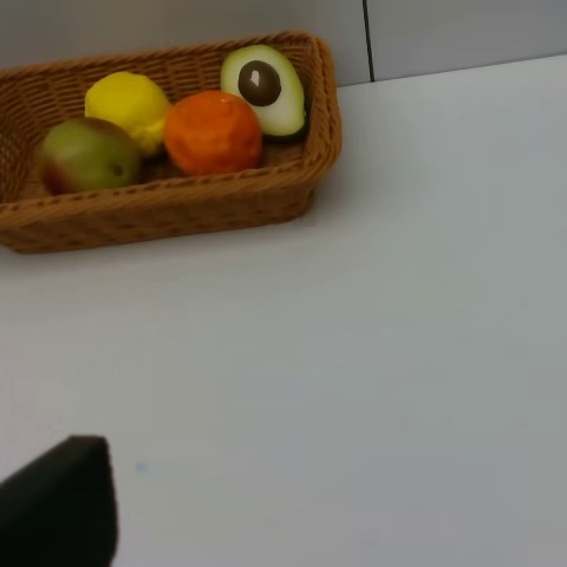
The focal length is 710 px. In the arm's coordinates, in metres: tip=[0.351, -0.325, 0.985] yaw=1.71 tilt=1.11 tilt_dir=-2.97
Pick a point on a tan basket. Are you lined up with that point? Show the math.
Tan basket: pixel (165, 207)
Going straight down, the gripper lands: below the picture
Offset right in the picture ~ -0.162 m
Offset up in the picture ~ 0.314 m
Picture right, in the arm's axes = (cos(yaw), sin(yaw)) = (cos(1.71), sin(1.71)) = (-0.139, 0.990)
Picture up, in the arm's axes = (-sin(yaw), cos(yaw)) = (-0.990, -0.139)
Move = offset right * picture right + offset up * picture up = -0.162 * (-0.139, 0.990) + 0.314 * (-0.990, -0.139) = (-0.288, -0.204) m
New position = tip + move = (0.351, -0.325) + (-0.288, -0.204) = (0.063, -0.529) m
Length of the move = sqrt((-0.288)**2 + (-0.204)**2) = 0.353 m
Lined up (within 0.02 m)? 0.353 >= 0.02, so no
